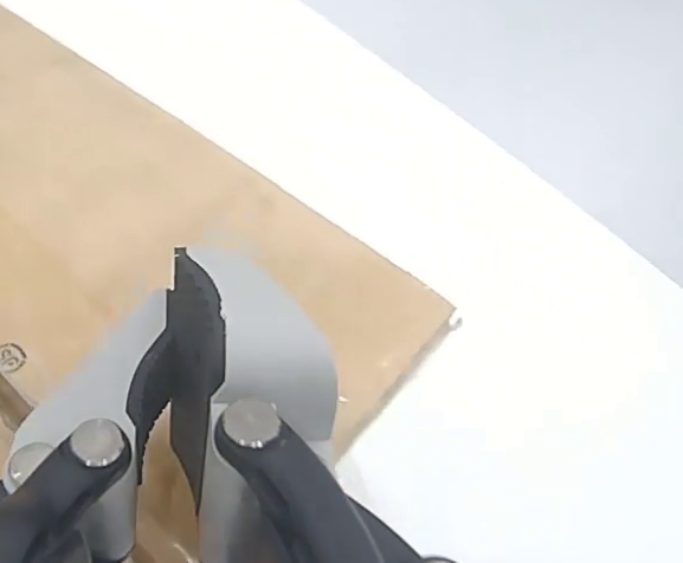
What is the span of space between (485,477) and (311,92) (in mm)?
310

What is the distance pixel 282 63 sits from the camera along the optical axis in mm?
486

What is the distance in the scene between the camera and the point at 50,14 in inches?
18.91

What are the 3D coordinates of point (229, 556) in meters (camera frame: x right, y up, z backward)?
(-0.018, -0.044, -0.087)

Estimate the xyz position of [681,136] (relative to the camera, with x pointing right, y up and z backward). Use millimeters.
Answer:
(775, 333, -1531)

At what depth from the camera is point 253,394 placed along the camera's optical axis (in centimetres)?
9.4

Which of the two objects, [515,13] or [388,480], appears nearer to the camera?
[388,480]

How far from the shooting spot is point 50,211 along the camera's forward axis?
17.8 centimetres

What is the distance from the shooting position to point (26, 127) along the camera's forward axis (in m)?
0.20

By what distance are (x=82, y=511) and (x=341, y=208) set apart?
0.36m

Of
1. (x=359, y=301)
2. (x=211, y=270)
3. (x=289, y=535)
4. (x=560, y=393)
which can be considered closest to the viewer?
(x=289, y=535)

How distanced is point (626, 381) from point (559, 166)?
1.10 m

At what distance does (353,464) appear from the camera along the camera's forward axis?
0.33 metres

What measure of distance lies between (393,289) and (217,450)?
11.3 cm

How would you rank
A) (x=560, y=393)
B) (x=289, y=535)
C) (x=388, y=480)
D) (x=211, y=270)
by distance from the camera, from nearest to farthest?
(x=289, y=535) → (x=211, y=270) → (x=388, y=480) → (x=560, y=393)

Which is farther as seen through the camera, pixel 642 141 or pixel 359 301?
pixel 642 141

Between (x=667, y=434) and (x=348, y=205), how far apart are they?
0.24 metres

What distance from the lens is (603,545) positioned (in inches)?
13.12

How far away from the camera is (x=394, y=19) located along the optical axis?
61.87 inches

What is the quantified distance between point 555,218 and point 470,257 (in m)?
0.07

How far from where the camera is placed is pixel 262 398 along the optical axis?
0.310 feet

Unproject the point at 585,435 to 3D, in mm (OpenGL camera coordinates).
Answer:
(136, -89, -363)
